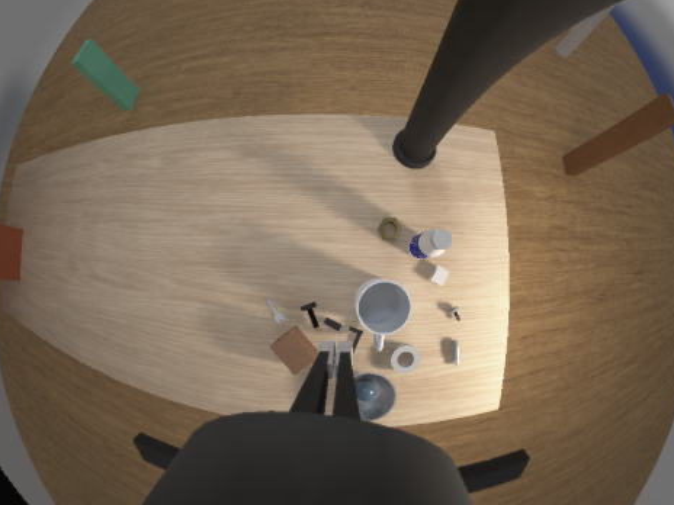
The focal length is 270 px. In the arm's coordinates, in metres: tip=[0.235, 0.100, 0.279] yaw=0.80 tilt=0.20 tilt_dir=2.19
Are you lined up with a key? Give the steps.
Key: pixel (276, 314)
Spot straight below the gripper: (340, 297)
Offset right in the picture ≈ -0.119 m
Offset up in the picture ≈ -0.034 m
Picture right, in the arm's axes = (cos(yaw), sin(yaw)) = (cos(0.80), sin(0.80)) = (0.697, 0.717)
Picture up, in the arm's axes = (-sin(yaw), cos(yaw)) = (-0.717, 0.697)
Move = offset right * picture right + offset up * picture up = -0.119 * (0.697, 0.717) + (-0.034) * (-0.717, 0.697) = (-0.059, -0.109) m
New position = tip + move = (0.235, 0.100) + (-0.059, -0.109) = (0.176, -0.009) m
Length of the move = sqrt((-0.059)^2 + (-0.109)^2) = 0.124 m
Lined up (within 0.02 m)? 0.124 >= 0.02, so no
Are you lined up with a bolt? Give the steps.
Bolt: pixel (311, 312)
Spot straight below the gripper: (340, 297)
Offset right in the picture ≈ -0.052 m
Offset up in the picture ≈ -0.027 m
Picture right, in the arm's axes = (cos(yaw), sin(yaw)) = (cos(0.80), sin(0.80)) = (0.697, 0.717)
Picture up, in the arm's axes = (-sin(yaw), cos(yaw)) = (-0.717, 0.697)
Move = offset right * picture right + offset up * picture up = -0.052 * (0.697, 0.717) + (-0.027) * (-0.717, 0.697) = (-0.017, -0.056) m
New position = tip + move = (0.235, 0.100) + (-0.017, -0.056) = (0.218, 0.044) m
Length of the move = sqrt((-0.017)^2 + (-0.056)^2) = 0.059 m
Lined up (within 0.02 m)? 0.059 >= 0.02, so no
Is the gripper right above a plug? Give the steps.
Plug: pixel (333, 324)
Spot straight below the gripper: (340, 297)
Offset right in the picture ≈ -0.013 m
Offset up in the picture ≈ -0.049 m
Picture right, in the arm's axes = (cos(yaw), sin(yaw)) = (cos(0.80), sin(0.80)) = (0.697, 0.717)
Picture up, in the arm's axes = (-sin(yaw), cos(yaw)) = (-0.717, 0.697)
Move = offset right * picture right + offset up * picture up = -0.013 * (0.697, 0.717) + (-0.049) * (-0.717, 0.697) = (0.026, -0.043) m
New position = tip + move = (0.235, 0.100) + (0.026, -0.043) = (0.261, 0.057) m
Length of the move = sqrt(0.026^2 + (-0.043)^2) = 0.050 m
Lined up (within 0.02 m)? 0.050 >= 0.02, so no
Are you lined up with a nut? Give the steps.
Nut: pixel (392, 222)
Spot straight below the gripper: (340, 297)
Offset right in the picture ≈ 0.095 m
Offset up in the picture ≈ 0.136 m
Picture right, in the arm's axes = (cos(yaw), sin(yaw)) = (cos(0.80), sin(0.80)) = (0.697, 0.717)
Picture up, in the arm's axes = (-sin(yaw), cos(yaw)) = (-0.717, 0.697)
Move = offset right * picture right + offset up * picture up = 0.095 * (0.697, 0.717) + 0.136 * (-0.717, 0.697) = (-0.031, 0.163) m
New position = tip + move = (0.235, 0.100) + (-0.031, 0.163) = (0.204, 0.263) m
Length of the move = sqrt((-0.031)^2 + 0.163^2) = 0.166 m
Lined up (within 0.02 m)? 0.166 >= 0.02, so no
